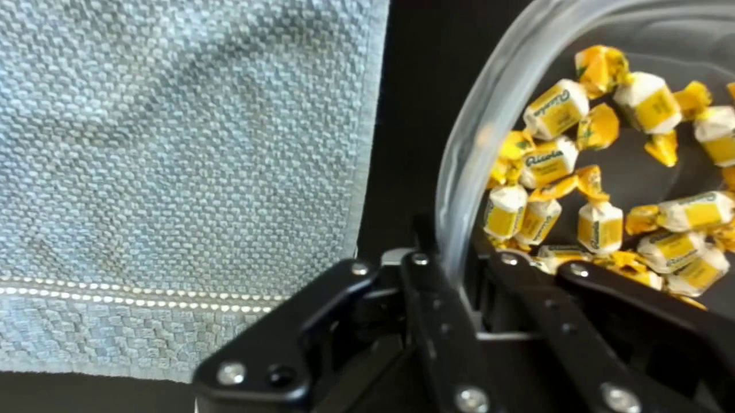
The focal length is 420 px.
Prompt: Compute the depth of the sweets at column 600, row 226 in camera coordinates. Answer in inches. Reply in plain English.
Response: From the viewpoint of this photo, the sweets at column 600, row 226 is 7.2 inches away.

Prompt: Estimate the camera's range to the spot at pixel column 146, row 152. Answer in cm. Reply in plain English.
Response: From the lens, the spot at pixel column 146, row 152 is about 18.4 centimeters away.

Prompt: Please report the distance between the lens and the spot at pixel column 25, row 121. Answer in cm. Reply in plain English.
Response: The range from the camera to the spot at pixel column 25, row 121 is 17.7 centimeters.

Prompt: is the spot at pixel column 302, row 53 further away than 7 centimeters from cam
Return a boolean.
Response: true

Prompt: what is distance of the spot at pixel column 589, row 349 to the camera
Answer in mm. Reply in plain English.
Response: In camera coordinates, the spot at pixel column 589, row 349 has a depth of 82 millimeters.

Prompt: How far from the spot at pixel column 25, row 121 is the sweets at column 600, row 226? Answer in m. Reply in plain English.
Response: The straight-line distance between the sweets at column 600, row 226 and the spot at pixel column 25, row 121 is 0.249 meters.

